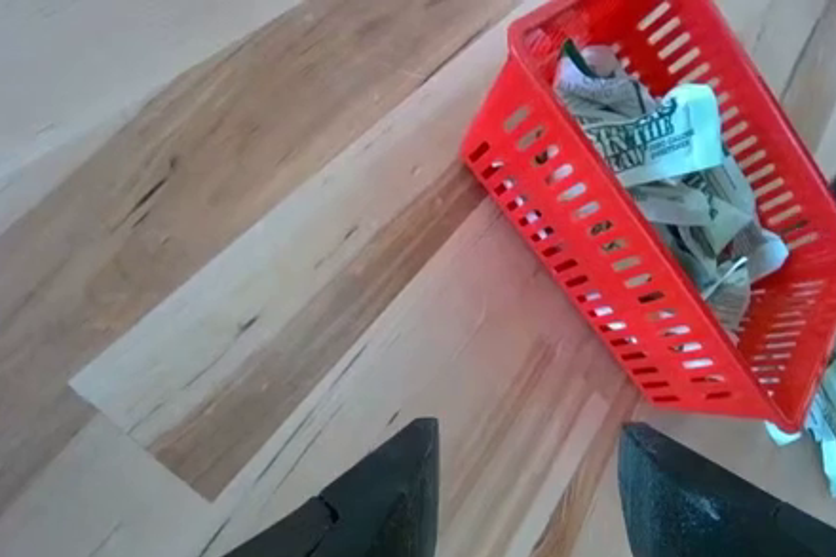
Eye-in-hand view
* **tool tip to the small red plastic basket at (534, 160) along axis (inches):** 4.1
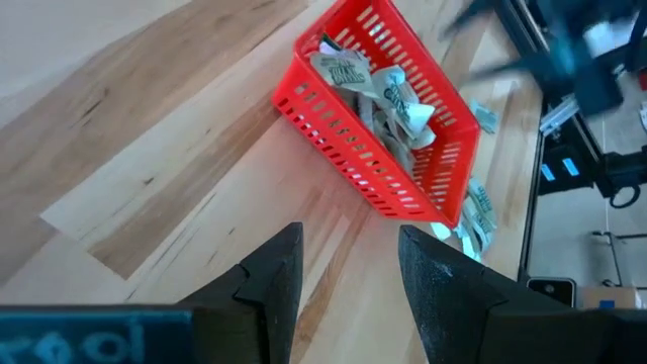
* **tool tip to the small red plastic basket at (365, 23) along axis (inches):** 7.1
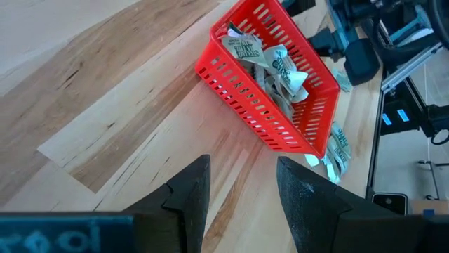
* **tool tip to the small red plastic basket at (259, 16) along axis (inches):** 7.1
